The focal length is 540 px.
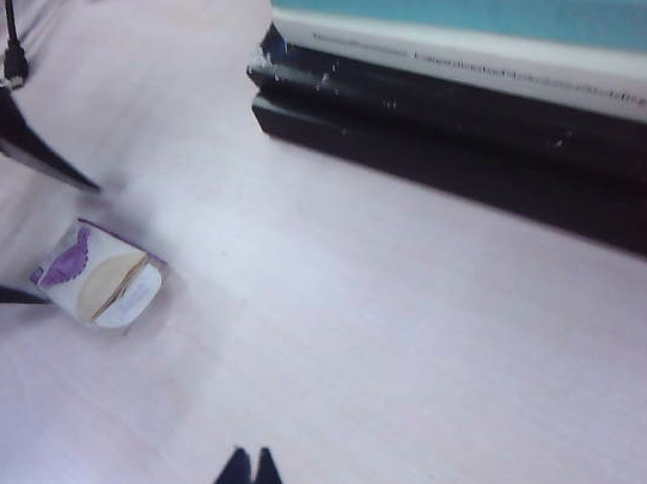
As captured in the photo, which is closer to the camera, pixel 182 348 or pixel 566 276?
pixel 566 276

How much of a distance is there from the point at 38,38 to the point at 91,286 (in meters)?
0.335

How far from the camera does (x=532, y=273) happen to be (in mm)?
260

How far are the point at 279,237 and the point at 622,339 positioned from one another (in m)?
0.181

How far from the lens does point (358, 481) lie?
246 mm

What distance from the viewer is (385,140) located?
0.290 metres

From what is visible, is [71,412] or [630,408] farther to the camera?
[71,412]

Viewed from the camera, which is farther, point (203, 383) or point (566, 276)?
point (203, 383)

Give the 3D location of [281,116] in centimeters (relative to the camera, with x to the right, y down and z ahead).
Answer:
(-2.5, -7.5, 32.7)

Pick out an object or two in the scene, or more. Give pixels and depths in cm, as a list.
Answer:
- beige tissue [117, 285]: 31.4 cm

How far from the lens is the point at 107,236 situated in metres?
0.338

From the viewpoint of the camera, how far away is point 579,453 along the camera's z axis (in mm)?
222

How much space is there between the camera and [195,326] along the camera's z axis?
314mm

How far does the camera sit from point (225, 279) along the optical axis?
1.054 feet

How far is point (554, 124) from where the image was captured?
23.6cm

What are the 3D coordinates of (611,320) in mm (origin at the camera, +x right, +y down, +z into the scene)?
(124, 34, 239)

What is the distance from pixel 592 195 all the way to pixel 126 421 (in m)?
0.264

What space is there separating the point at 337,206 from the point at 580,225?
127 millimetres
